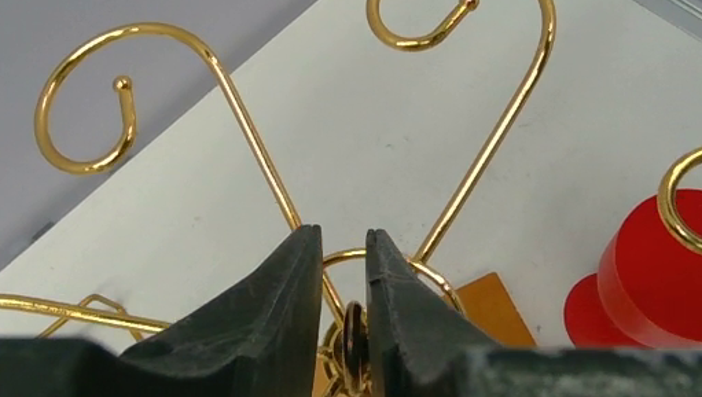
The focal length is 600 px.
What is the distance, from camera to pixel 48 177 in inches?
20.26

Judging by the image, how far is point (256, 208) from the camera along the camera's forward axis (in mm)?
524

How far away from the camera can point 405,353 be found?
2.87 inches

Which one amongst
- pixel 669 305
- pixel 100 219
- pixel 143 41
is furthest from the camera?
pixel 100 219

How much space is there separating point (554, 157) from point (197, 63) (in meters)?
0.336

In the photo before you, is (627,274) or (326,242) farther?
(326,242)

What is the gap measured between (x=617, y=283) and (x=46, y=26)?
1.326 feet

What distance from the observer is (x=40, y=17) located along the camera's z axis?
15.92 inches

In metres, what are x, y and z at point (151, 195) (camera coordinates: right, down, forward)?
(-0.179, -0.003, 0.538)

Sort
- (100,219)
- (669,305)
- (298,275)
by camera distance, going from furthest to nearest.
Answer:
(100,219) > (669,305) > (298,275)

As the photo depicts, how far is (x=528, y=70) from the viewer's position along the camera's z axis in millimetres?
544

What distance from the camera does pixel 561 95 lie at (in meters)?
0.532

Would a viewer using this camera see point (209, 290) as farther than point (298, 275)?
Yes

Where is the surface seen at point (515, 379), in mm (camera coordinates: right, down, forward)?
(9, 10, 33)

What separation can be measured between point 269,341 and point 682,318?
0.940 feet

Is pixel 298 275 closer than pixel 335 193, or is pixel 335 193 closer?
pixel 298 275

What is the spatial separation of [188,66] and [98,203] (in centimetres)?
14.9

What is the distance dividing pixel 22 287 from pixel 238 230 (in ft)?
0.629

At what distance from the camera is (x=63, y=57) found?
44.0 cm

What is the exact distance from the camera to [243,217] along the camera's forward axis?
52.1 centimetres

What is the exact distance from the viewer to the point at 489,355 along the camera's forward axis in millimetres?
34

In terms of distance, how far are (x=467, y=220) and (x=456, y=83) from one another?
5.30 inches

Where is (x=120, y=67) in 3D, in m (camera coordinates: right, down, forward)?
(-0.191, -0.108, 0.490)
